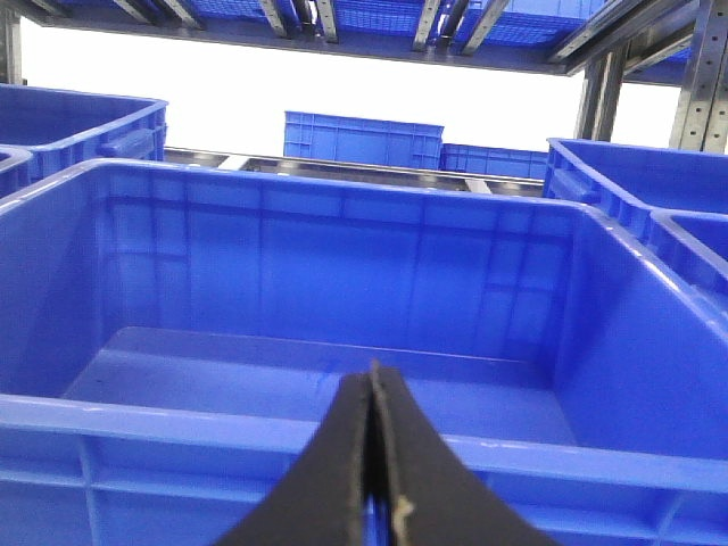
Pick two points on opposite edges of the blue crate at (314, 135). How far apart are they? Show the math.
Real span: about 41.7 cm
Edge pixels: (286, 133), (439, 148)
Apparent span = sqrt((439 - 286)^2 + (148 - 133)^2) = 154 px
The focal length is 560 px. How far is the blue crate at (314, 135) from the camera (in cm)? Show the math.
Depth = focal length * real span / apparent span = 560 * 41.7 / 154 = 151.6 cm
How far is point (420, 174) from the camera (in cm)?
116.0
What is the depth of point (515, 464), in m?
0.19
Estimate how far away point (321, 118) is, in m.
1.51
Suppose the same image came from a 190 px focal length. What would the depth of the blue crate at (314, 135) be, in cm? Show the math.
Depth = focal length * real span / apparent span = 190 * 41.7 / 154 = 51.4 cm
